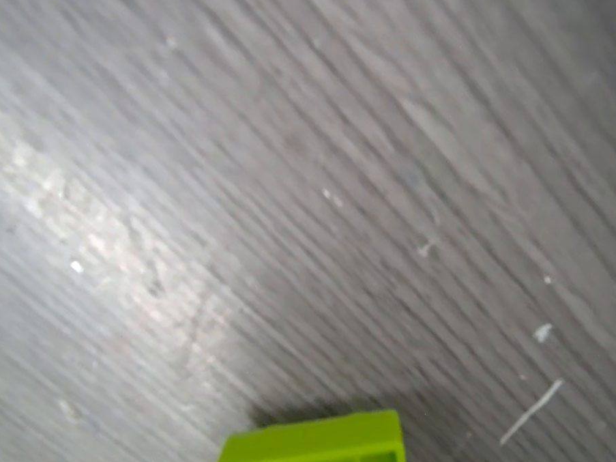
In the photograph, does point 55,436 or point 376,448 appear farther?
point 55,436

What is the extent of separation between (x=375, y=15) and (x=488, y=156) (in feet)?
0.085

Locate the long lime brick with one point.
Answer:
[318, 448]

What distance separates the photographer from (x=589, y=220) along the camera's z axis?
72 millimetres

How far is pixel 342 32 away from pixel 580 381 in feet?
0.231

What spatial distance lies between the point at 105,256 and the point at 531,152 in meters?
0.072

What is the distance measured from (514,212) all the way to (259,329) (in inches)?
1.89

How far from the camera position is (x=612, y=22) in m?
0.066

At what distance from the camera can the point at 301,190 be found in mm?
77

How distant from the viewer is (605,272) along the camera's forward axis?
73 millimetres

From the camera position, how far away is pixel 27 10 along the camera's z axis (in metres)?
0.076

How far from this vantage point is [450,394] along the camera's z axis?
81mm

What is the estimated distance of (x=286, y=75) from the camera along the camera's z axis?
0.073m

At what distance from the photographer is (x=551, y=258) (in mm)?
74

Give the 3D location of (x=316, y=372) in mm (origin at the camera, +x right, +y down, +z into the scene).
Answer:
(2, 25, 83)

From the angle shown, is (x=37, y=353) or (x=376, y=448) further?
(x=37, y=353)

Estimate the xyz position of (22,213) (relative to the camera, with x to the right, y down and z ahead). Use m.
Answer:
(-0.046, -0.002, 0.083)
